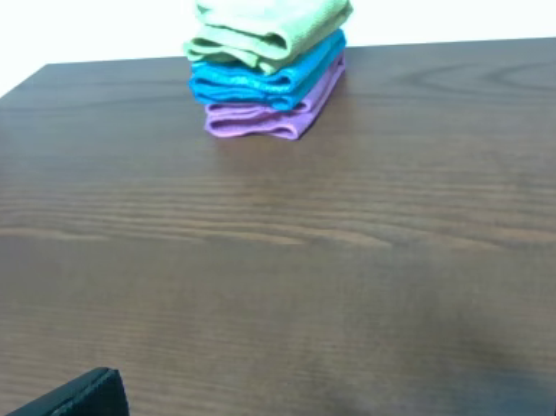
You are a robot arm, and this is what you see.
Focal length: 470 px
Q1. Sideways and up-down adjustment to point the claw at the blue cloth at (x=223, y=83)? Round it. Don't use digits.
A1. Ten centimetres to the left / zero centimetres up.

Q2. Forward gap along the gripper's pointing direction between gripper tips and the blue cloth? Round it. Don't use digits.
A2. Thirty-seven centimetres.

